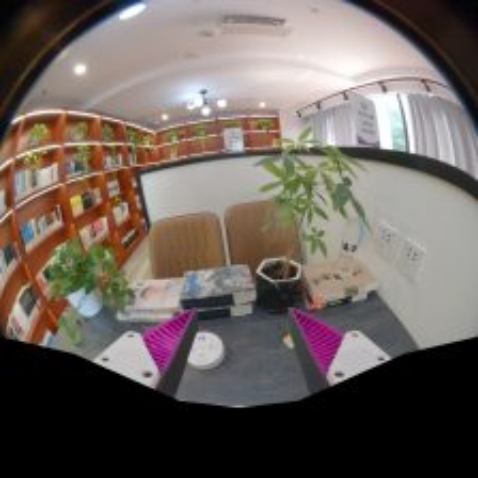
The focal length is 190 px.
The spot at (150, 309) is 1.7 inches above the table.
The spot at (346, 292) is 1.8 inches above the table.
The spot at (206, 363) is 1.2 inches above the table.
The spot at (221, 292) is 3.2 inches above the table.
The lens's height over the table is 16.2 inches.
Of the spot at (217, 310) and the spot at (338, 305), the spot at (217, 310) is higher.
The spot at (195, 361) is 1.2 inches above the table.
